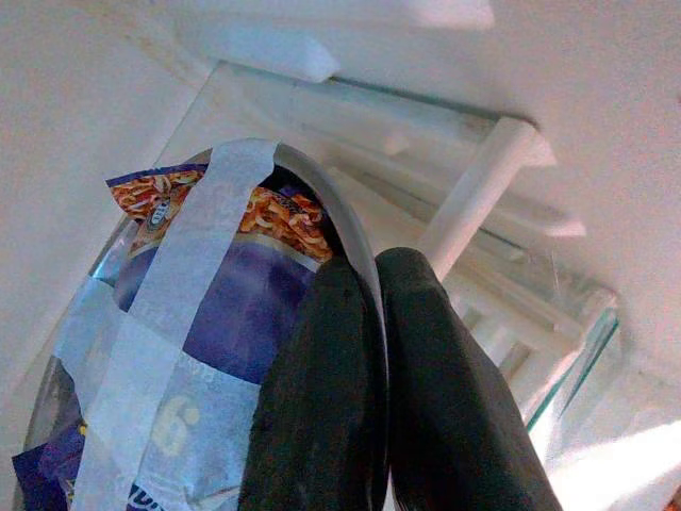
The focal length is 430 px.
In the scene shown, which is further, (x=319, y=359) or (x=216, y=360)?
(x=216, y=360)

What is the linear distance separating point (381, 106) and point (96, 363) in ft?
0.435

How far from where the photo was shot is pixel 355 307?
70 mm

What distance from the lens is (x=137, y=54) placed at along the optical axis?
29.5 cm

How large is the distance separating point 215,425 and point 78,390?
0.265 feet

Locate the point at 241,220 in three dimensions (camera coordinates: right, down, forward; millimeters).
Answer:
(-27, -8, 116)

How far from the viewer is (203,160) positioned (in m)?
0.143

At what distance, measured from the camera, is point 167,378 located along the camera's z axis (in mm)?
109

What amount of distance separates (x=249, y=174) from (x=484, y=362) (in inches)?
3.32

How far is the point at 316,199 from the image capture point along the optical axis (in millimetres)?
112

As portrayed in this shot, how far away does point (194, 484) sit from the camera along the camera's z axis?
0.098 metres

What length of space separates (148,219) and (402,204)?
0.735ft

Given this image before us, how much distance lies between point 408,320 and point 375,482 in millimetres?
24

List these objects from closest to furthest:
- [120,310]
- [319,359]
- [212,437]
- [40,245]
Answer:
1. [319,359]
2. [212,437]
3. [120,310]
4. [40,245]

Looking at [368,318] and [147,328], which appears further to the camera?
[147,328]

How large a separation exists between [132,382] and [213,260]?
4.2cm

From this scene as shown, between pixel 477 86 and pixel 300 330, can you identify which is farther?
pixel 477 86

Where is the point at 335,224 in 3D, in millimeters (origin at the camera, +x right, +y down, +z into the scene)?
(-1, -6, 102)

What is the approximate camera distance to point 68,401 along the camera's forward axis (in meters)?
0.160

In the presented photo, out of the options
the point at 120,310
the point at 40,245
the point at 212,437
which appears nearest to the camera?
the point at 212,437

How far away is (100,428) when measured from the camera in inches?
4.90

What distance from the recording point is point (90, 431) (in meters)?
0.129

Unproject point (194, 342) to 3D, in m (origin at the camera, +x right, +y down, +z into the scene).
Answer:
(-0.037, 0.023, 0.108)
